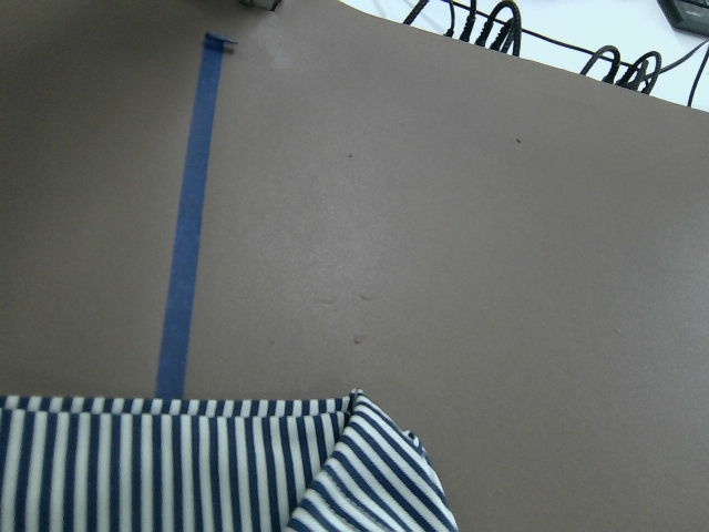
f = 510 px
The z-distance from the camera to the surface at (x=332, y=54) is 30cm.
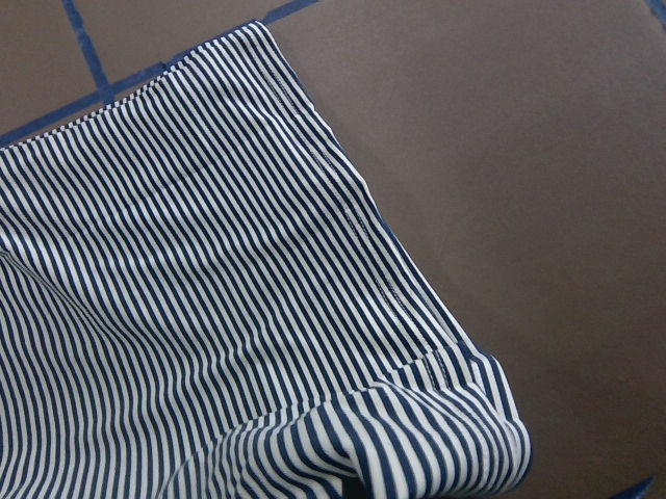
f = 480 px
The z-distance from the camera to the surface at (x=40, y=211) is 35cm.
